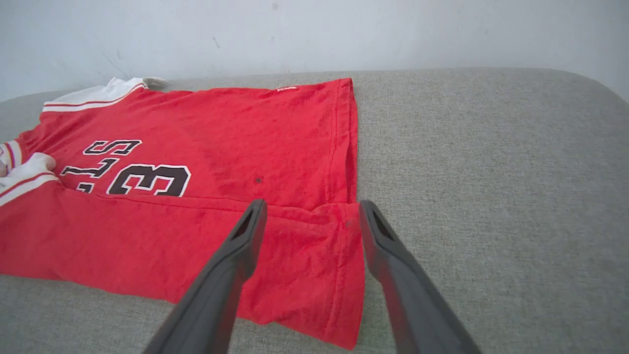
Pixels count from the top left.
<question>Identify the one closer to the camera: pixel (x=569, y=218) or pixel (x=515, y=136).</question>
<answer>Pixel (x=569, y=218)</answer>
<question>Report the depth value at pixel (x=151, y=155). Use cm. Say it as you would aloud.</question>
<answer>Twenty-four centimetres</answer>
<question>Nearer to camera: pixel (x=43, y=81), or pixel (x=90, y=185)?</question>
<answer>Pixel (x=90, y=185)</answer>
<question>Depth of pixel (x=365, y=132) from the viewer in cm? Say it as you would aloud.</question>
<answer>Twenty-four centimetres</answer>
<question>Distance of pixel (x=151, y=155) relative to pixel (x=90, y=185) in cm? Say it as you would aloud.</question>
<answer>Six centimetres</answer>
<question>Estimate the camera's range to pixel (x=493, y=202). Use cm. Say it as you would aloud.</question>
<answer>Eighteen centimetres</answer>
